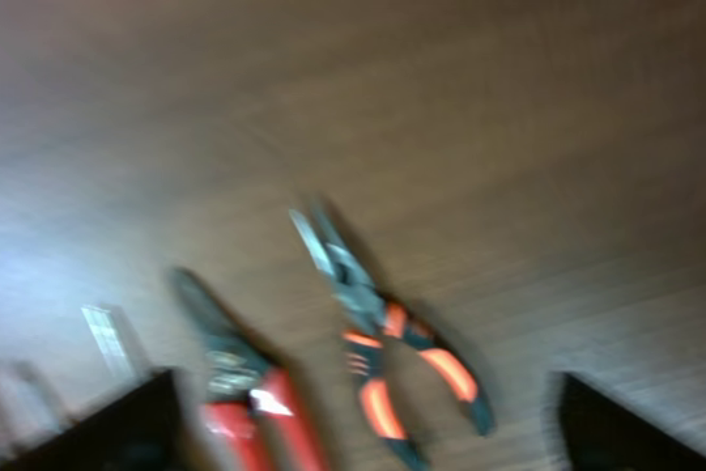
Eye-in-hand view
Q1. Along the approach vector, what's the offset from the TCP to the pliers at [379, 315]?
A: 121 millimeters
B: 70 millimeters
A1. A: 121 millimeters

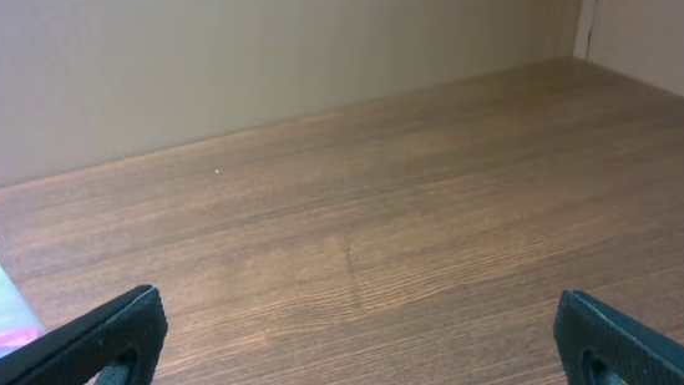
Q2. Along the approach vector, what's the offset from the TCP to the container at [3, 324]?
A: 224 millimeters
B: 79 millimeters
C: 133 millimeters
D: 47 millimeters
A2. C: 133 millimeters

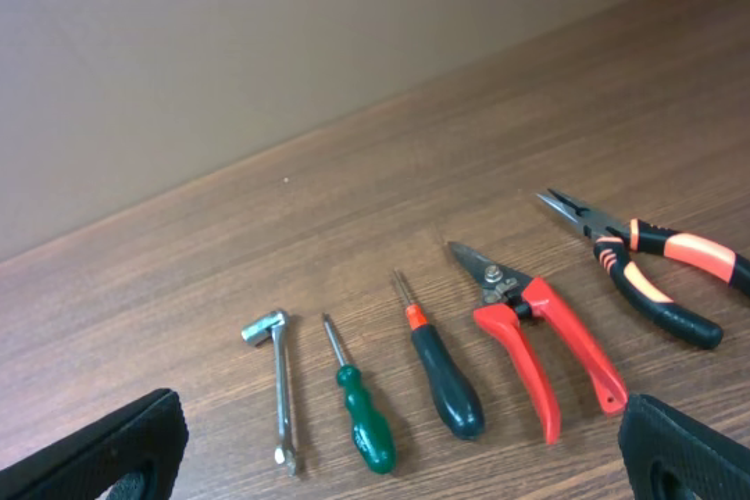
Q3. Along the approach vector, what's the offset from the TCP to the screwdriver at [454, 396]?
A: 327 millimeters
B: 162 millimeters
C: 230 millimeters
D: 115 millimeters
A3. D: 115 millimeters

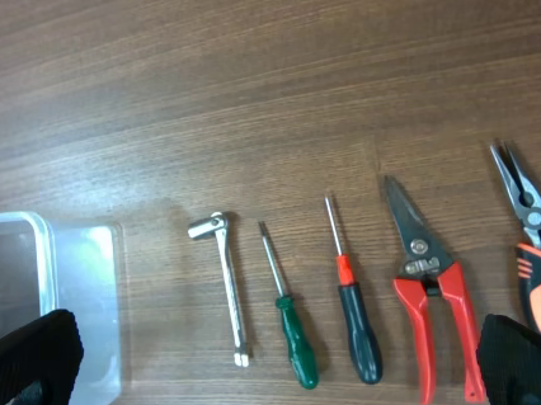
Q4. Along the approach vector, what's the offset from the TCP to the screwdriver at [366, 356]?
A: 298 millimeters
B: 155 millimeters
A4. B: 155 millimeters

